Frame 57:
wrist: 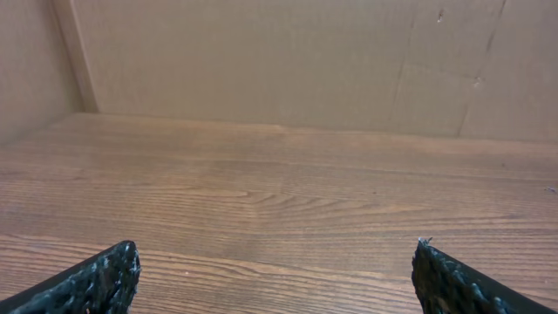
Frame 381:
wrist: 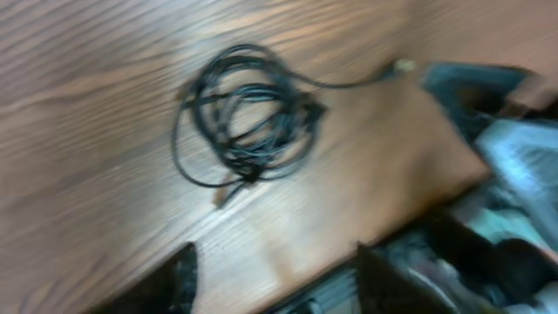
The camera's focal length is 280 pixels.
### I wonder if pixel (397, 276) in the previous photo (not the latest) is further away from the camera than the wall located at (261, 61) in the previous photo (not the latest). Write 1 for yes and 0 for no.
0

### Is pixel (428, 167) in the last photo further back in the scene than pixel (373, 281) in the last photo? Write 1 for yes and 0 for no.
1

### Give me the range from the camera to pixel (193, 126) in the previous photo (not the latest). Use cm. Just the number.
62.0

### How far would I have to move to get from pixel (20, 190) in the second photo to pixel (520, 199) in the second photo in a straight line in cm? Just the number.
36.5

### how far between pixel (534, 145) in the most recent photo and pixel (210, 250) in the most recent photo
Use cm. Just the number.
32.0

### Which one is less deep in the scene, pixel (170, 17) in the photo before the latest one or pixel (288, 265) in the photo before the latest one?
pixel (288, 265) in the photo before the latest one

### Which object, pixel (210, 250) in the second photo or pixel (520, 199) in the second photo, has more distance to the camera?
pixel (210, 250) in the second photo

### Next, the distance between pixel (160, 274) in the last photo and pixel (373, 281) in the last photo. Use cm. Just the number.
5.4

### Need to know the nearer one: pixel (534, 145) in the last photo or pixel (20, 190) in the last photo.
pixel (534, 145) in the last photo

